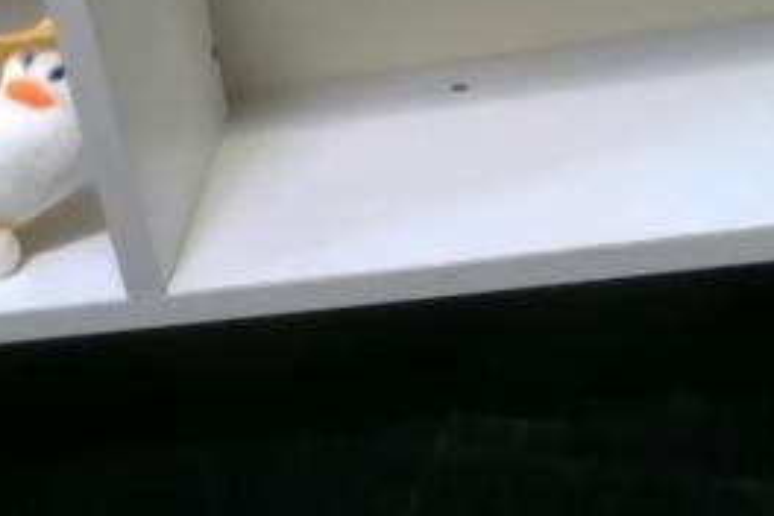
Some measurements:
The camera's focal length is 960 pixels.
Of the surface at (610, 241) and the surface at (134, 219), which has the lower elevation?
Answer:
The one that's lower is the surface at (610, 241).
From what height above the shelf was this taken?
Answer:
The lens's height over the shelf is 15.1 centimeters.
